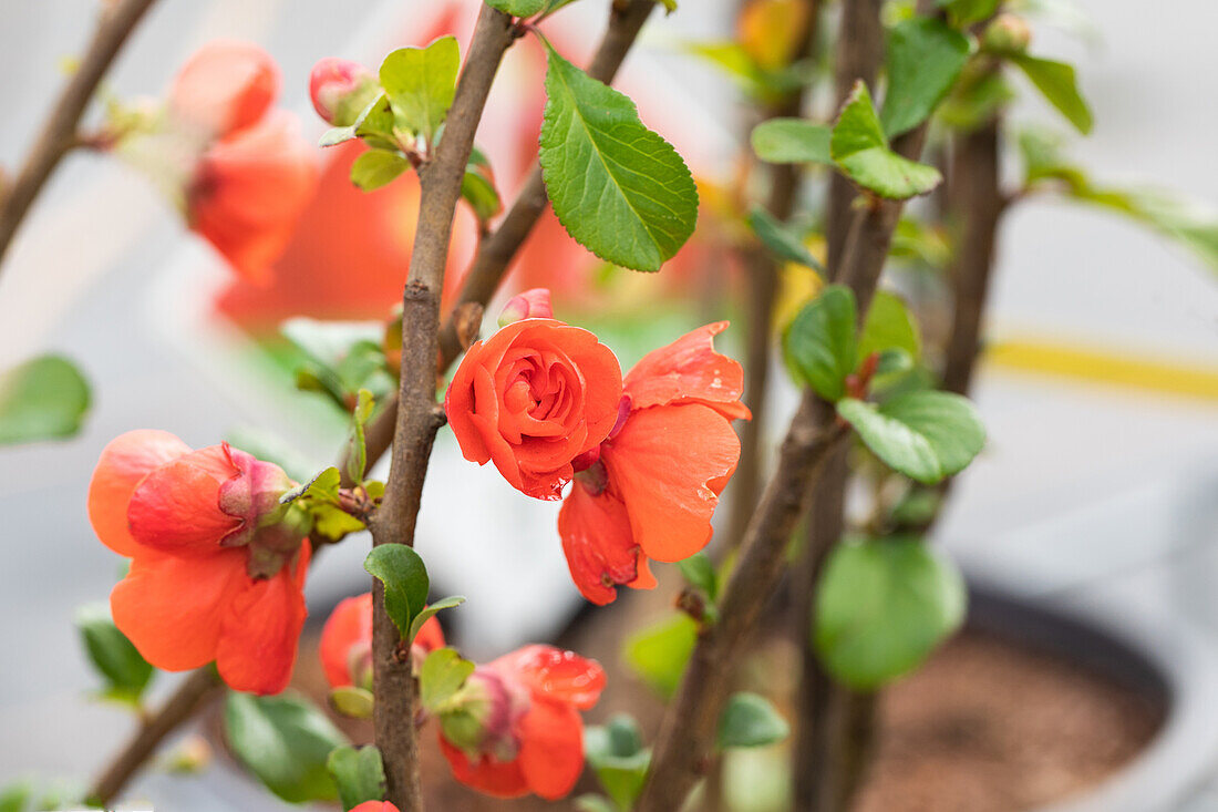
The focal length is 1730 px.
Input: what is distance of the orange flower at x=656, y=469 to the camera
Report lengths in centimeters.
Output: The orange flower at x=656, y=469 sits about 26.1 centimeters away.
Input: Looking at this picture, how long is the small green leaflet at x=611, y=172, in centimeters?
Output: Probably 3.8 centimeters.
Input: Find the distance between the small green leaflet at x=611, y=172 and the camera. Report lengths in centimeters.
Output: 27.1 centimeters or so.
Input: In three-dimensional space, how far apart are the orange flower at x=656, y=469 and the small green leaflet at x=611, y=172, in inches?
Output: Roughly 1.9 inches.
